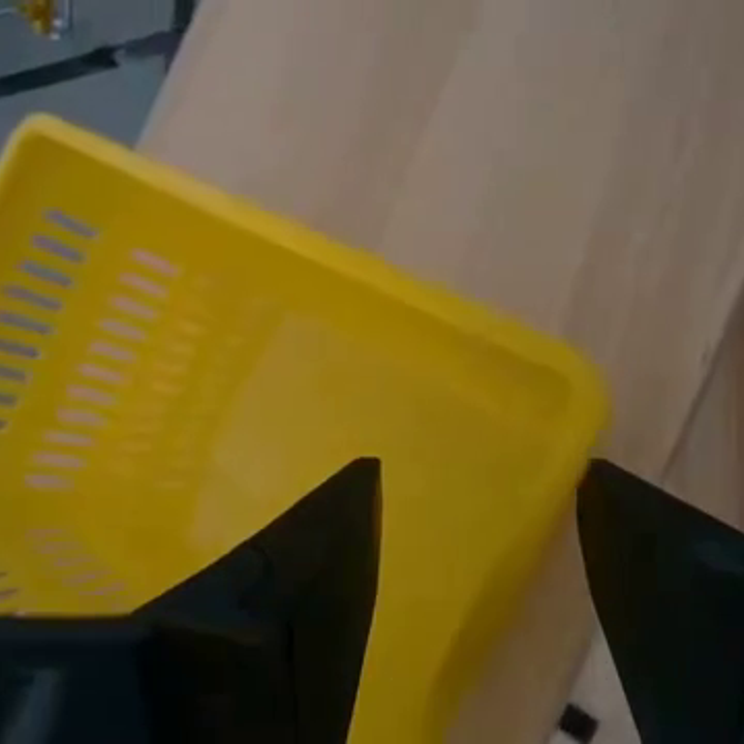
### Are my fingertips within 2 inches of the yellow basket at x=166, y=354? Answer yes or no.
no

